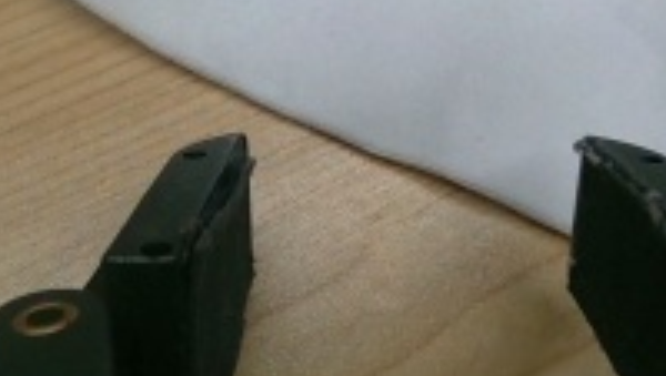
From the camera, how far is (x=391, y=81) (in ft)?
0.402

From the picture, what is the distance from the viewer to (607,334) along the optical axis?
0.092 m

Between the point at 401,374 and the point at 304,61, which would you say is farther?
the point at 304,61

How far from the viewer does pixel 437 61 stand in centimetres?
12.5

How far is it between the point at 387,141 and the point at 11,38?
0.219 feet

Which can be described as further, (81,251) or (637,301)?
(81,251)

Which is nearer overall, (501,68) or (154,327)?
(154,327)

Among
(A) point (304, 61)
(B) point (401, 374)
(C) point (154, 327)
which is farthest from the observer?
(A) point (304, 61)

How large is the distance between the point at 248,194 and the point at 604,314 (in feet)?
0.154

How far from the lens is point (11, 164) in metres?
0.112

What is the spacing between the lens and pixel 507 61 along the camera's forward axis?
0.126 meters

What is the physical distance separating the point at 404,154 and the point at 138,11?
52 millimetres

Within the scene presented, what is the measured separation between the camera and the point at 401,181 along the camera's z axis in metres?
0.117

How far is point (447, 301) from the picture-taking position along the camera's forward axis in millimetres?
109

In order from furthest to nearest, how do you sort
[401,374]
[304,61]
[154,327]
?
1. [304,61]
2. [401,374]
3. [154,327]

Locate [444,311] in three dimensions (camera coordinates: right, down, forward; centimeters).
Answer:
(1.7, 1.8, 10.8)

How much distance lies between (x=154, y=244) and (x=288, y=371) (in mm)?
39

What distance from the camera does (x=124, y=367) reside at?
7.1 cm

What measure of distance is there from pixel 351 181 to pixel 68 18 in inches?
2.28

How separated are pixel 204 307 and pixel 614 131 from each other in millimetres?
79

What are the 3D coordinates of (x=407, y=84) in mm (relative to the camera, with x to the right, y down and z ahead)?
(13, -18, 122)

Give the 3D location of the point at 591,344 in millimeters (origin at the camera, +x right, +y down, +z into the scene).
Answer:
(38, 23, 108)

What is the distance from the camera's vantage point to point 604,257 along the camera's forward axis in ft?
0.285
